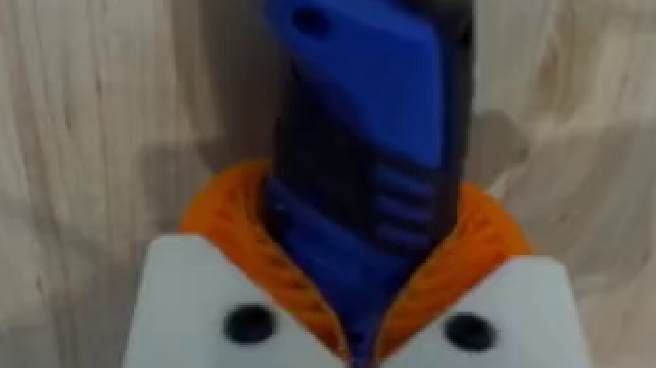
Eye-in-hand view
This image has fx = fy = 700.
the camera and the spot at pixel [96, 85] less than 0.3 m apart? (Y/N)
Y
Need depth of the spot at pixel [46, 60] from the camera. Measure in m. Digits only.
0.18
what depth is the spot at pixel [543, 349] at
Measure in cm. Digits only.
14
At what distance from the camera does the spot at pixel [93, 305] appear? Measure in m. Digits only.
0.23
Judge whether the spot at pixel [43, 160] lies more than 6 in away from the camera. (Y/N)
Y
